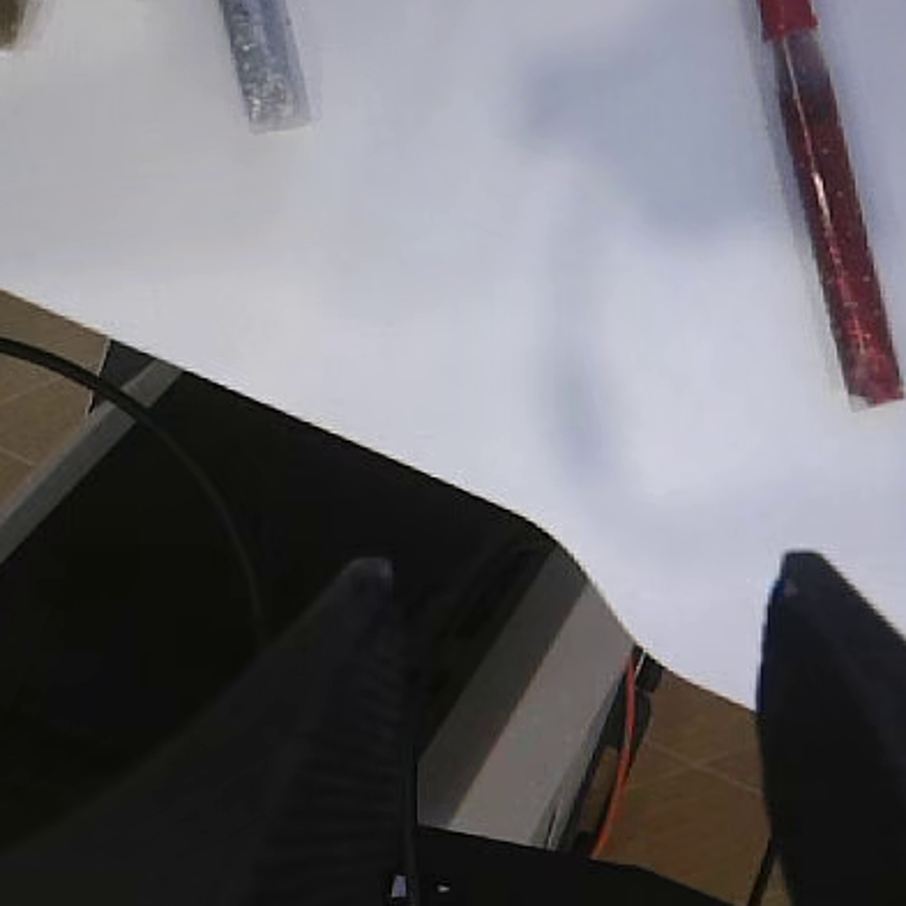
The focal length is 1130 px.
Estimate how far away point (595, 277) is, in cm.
30.9
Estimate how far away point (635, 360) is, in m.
0.310
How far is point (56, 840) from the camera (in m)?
0.071
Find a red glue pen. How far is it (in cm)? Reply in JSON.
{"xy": [824, 164], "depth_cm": 28.6}
